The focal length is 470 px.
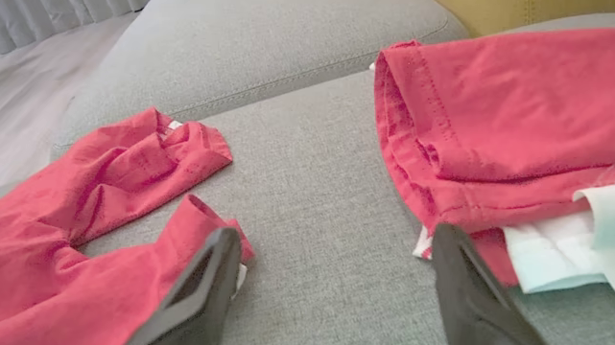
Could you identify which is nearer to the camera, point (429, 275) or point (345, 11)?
point (429, 275)

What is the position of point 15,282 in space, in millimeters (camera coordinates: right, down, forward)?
(-130, 49, 211)

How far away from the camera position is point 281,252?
21.7 centimetres

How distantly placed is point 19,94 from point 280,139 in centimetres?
244.9

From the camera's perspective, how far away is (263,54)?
1.939 feet

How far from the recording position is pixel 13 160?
1.583m

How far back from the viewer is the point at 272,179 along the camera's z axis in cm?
27.2

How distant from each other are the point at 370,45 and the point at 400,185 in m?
0.382

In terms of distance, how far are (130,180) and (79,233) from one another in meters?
0.048

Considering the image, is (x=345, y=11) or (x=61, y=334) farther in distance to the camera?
(x=345, y=11)

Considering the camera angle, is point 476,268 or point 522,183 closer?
point 476,268

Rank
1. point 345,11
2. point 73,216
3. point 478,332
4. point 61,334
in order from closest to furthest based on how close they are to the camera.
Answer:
point 478,332 → point 61,334 → point 73,216 → point 345,11

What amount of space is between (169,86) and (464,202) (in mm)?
492

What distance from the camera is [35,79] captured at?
98.88 inches

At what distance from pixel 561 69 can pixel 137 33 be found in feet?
2.568

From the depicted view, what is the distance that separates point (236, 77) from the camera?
572 millimetres

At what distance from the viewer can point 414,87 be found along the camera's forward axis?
234 mm

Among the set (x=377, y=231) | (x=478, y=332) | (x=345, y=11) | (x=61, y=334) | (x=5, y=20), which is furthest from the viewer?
(x=5, y=20)

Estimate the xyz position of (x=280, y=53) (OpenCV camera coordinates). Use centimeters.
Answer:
(-3.2, -14.3, 58.2)

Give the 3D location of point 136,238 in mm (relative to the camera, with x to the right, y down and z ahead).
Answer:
(-91, 35, 255)

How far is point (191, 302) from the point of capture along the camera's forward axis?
0.274 feet

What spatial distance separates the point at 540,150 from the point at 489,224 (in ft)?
0.166

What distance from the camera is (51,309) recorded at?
0.596ft
